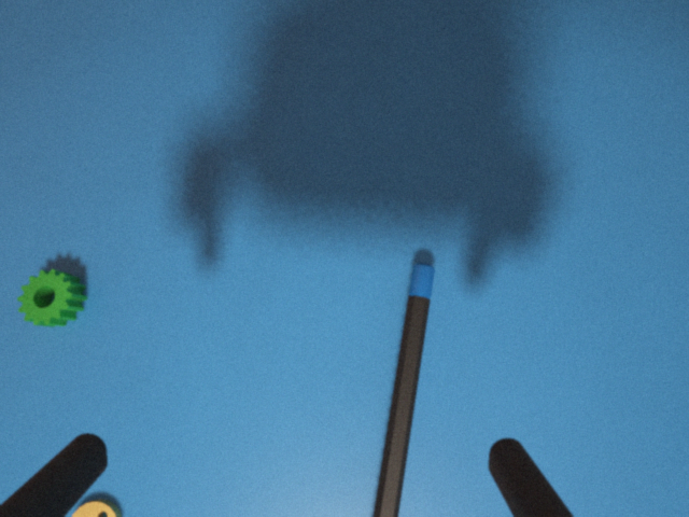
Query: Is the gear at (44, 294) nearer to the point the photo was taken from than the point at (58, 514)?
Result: No
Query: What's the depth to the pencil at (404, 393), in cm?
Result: 15.2 centimetres
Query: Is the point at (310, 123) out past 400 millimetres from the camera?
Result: No
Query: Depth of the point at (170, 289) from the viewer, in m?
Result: 0.176 metres
